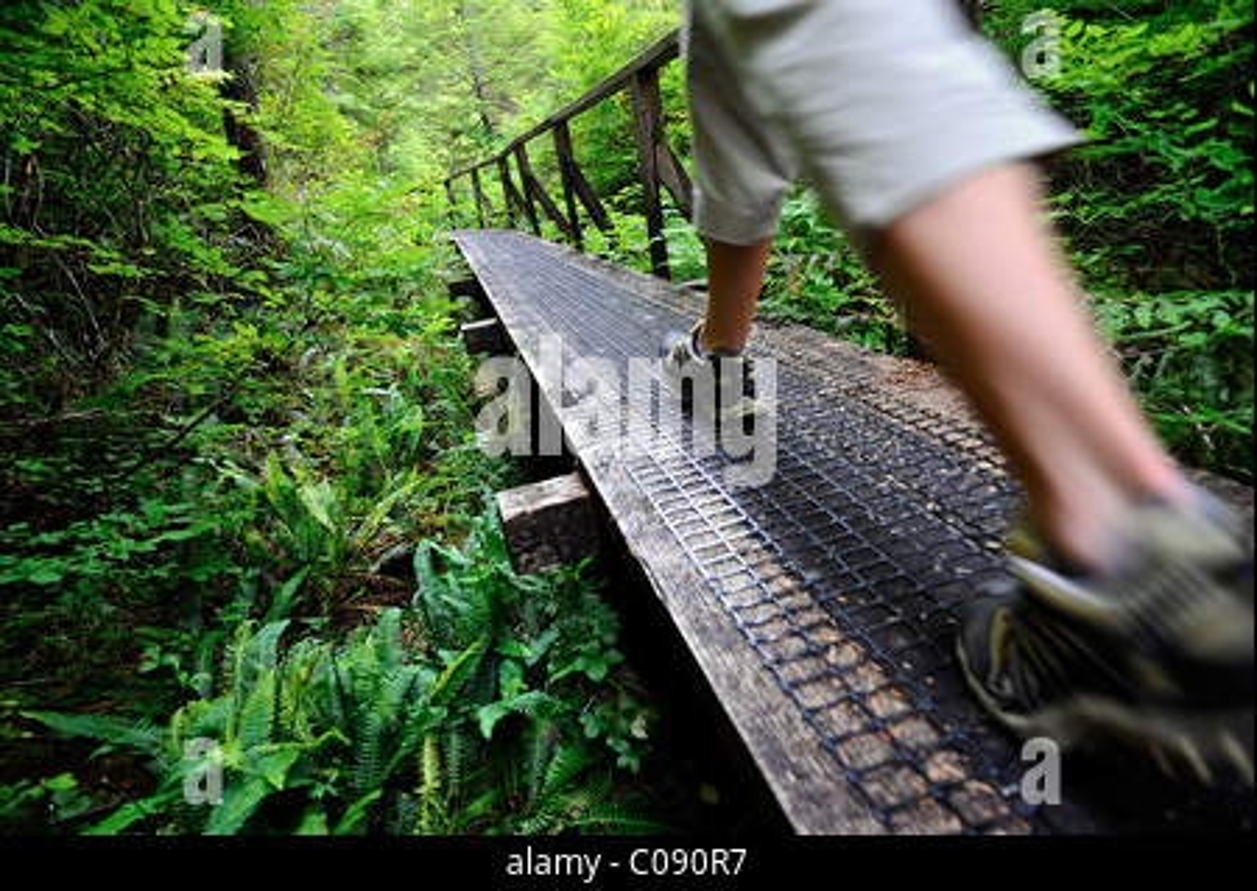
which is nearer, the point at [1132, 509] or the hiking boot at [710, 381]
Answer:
The closer one is the point at [1132, 509].
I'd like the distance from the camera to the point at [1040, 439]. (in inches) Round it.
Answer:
Roughly 25 inches from the viewpoint.
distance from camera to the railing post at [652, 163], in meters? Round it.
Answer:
I'd say 2.96 meters.
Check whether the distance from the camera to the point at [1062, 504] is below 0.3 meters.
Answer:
Nope
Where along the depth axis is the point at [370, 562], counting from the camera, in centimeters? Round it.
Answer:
That's 216 centimeters.
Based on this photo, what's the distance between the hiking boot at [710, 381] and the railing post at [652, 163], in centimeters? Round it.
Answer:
I'd say 187 centimeters.
